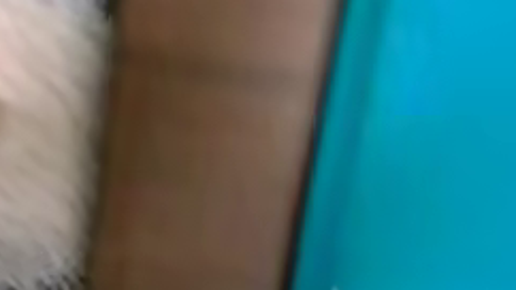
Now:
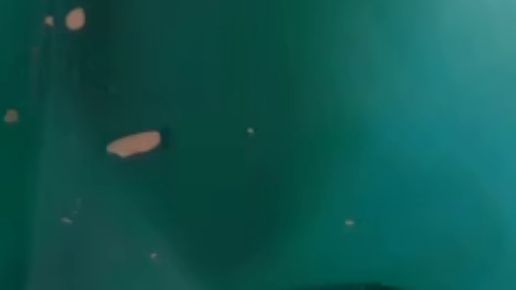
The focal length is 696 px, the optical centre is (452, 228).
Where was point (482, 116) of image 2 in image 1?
out of view
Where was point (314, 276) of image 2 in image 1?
out of view
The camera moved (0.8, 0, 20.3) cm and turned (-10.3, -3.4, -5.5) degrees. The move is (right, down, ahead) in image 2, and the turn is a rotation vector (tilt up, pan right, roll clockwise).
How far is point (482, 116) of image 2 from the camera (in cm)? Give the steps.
Match in image 1: out of view, so can't triangulate
Estimated depth ≈ 8.4 cm
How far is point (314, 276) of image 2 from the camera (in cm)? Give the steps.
Match in image 1: out of view, so can't triangulate
Estimated depth ≈ 8.9 cm
